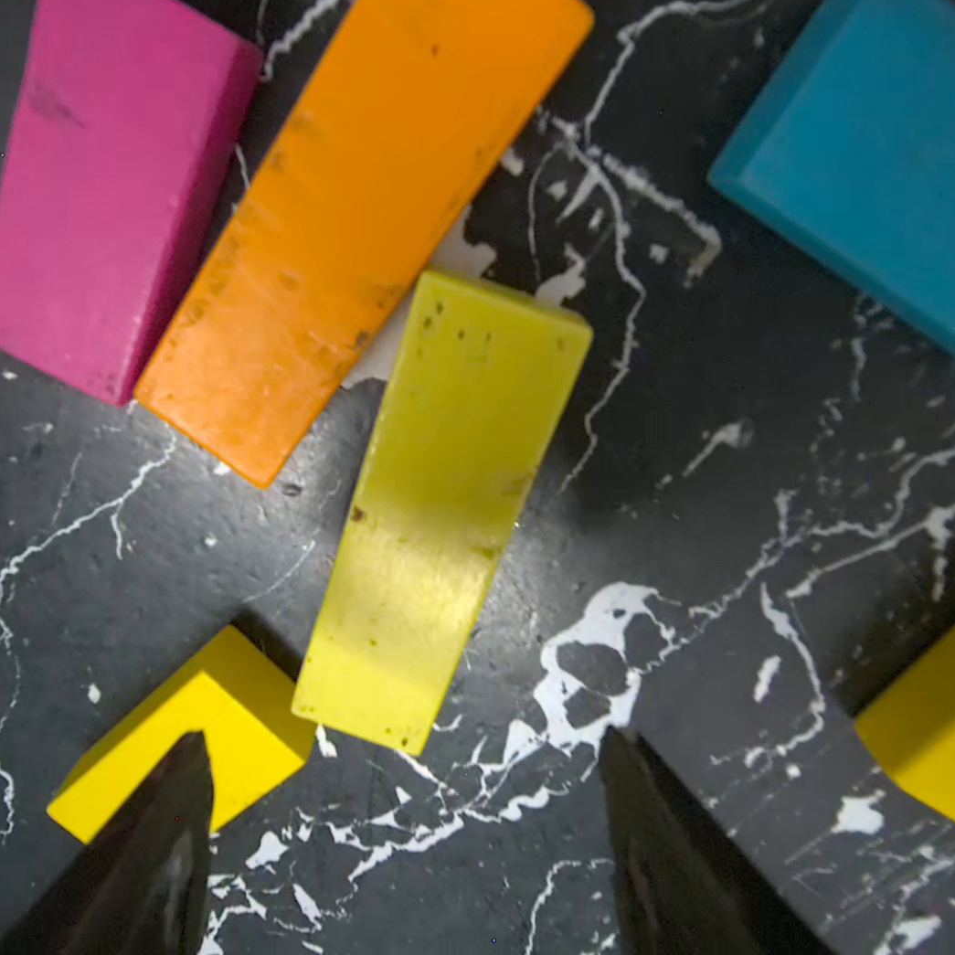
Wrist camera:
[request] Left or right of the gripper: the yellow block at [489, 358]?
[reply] Right.
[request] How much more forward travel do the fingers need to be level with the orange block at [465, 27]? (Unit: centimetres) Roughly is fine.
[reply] 4 centimetres.
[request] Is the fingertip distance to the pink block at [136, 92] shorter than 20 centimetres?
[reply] Yep.
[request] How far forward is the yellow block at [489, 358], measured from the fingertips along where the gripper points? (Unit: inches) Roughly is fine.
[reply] 1 inch.
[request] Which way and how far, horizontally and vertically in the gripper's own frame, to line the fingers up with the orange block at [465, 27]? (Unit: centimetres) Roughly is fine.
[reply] It's 1 centimetre right and 9 centimetres up.
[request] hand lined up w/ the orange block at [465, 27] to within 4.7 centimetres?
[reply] Nope.
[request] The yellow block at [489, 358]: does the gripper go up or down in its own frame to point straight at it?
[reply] The gripper should go up.
